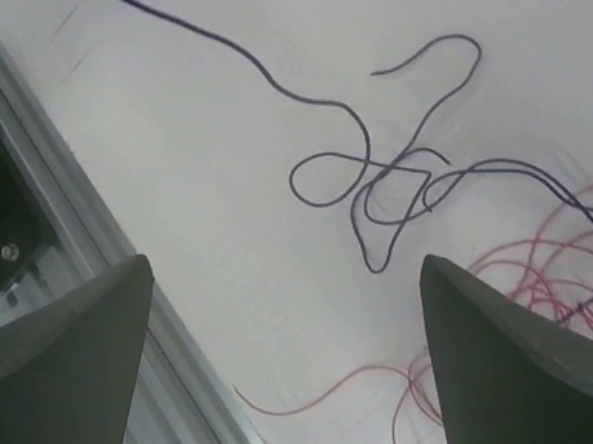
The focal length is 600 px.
* **point column 93, row 424 vs point column 458, row 22 closest:** Point column 93, row 424
* **sensor-to-point column 459, row 28 distance:** 35.0 cm
* **distant one of point column 34, row 113, point column 469, row 13:** Point column 34, row 113
* **point column 144, row 179 depth:** 43.0 cm
* **point column 19, row 14 z-depth:** 49.9 cm
